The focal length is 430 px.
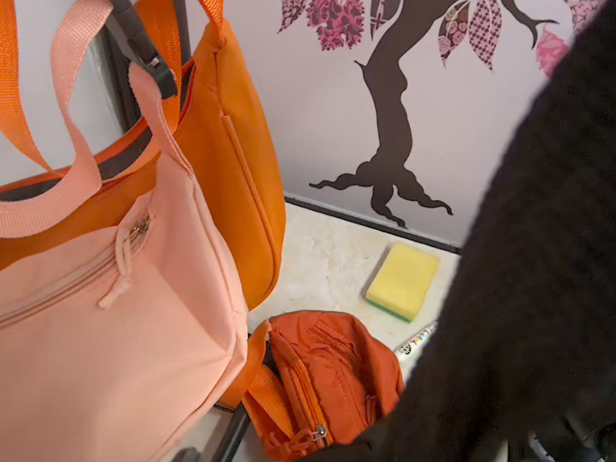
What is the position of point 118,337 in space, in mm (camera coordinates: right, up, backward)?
(-117, -61, -256)

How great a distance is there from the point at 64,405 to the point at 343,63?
22.83 inches

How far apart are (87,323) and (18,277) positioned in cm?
5.3

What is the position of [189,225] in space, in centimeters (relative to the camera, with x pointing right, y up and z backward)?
(-7.8, 0.4, -27.4)

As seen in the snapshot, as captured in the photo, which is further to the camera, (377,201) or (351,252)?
(377,201)

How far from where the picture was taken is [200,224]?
27.3cm

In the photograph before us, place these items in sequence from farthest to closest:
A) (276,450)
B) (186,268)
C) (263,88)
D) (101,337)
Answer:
(263,88) > (276,450) > (186,268) > (101,337)

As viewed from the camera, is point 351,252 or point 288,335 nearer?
point 288,335

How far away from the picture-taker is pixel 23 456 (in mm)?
207

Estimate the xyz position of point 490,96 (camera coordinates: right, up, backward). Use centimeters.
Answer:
(25.7, 17.9, -62.0)

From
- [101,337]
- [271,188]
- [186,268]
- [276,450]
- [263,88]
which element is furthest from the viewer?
[263,88]

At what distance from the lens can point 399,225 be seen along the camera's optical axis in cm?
80.3

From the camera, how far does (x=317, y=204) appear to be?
838mm

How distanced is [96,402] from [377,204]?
2.069 feet

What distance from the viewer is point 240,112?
10.87 inches

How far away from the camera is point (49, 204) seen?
0.228 m

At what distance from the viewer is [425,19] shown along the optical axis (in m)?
0.592

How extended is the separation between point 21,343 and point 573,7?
25.49 inches

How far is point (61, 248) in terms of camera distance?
277 millimetres

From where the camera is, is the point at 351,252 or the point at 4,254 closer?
the point at 4,254

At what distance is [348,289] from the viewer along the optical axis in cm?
62.4

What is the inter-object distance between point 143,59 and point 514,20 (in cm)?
51.2

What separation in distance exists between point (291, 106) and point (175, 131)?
49.0 cm
